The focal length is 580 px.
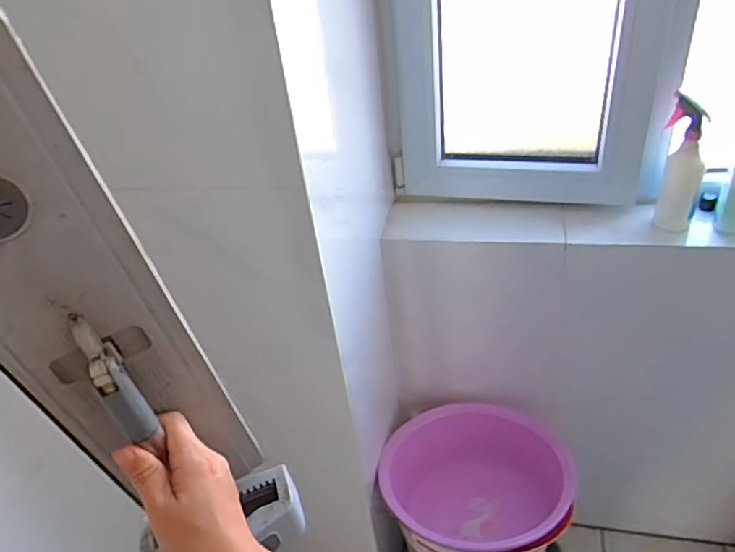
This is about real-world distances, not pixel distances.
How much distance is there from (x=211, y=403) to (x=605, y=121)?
2.910 feet

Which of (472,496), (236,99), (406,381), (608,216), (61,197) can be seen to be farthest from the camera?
(406,381)

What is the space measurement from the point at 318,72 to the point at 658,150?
2.090ft

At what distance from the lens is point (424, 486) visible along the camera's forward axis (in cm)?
124.7

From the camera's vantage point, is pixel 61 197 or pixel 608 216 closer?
pixel 61 197

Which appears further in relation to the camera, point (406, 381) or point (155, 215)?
point (406, 381)

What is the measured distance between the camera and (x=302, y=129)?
113.4 centimetres

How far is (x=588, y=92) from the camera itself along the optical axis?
3.447 ft

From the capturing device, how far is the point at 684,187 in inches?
39.01

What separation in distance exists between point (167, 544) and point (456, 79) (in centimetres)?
107.8

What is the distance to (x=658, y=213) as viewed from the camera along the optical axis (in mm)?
1065

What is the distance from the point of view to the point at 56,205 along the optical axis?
0.34 meters

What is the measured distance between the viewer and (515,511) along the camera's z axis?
4.044 feet

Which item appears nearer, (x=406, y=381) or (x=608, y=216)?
(x=608, y=216)

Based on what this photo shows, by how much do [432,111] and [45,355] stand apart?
2.899ft

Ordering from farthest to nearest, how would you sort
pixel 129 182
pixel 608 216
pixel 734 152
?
1. pixel 608 216
2. pixel 734 152
3. pixel 129 182

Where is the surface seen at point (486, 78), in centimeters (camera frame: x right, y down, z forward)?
(24.3, -40.4, 118.0)

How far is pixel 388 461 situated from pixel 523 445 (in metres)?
0.30

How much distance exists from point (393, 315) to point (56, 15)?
82.9 cm

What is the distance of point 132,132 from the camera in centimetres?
72.8

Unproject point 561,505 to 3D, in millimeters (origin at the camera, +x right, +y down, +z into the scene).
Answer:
(380, 449, 1132)

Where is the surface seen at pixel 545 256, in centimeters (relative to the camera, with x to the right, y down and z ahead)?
(36.5, -4.0, 118.4)

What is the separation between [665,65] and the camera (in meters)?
0.94
